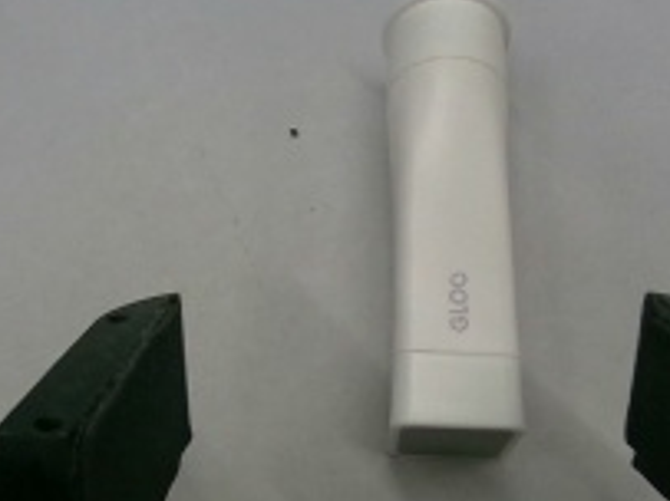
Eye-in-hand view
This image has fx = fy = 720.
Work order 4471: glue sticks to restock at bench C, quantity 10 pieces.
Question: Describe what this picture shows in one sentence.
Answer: A white tube-shaped item with a squared-off end and grey lettering lies on a plain pale surface between two dark gripper fingers.

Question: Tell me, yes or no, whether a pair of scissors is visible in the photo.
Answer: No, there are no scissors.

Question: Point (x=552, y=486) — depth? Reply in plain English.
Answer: Somewhere near 11.6 cm.

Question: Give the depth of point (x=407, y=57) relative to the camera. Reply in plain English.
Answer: 14.1 cm, roughly.

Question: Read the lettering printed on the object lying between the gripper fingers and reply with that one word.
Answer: GLOO

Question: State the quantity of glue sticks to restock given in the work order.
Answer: The work order calls for 10 pieces.

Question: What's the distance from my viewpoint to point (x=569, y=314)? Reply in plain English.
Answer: It's roughly 13.3 cm from the lens.

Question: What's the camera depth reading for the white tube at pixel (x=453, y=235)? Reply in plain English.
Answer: It's roughly 11.8 cm from the lens.

